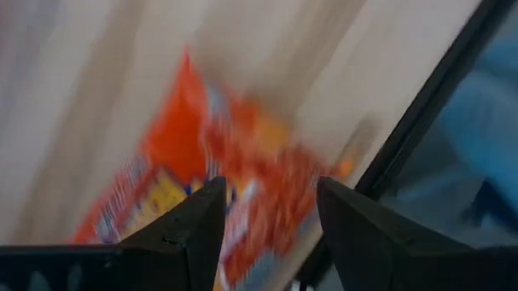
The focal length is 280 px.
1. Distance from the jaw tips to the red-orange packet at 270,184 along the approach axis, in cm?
4.4 cm
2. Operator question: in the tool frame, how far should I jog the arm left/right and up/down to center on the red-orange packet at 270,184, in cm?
right by 0.3 cm, down by 2.3 cm
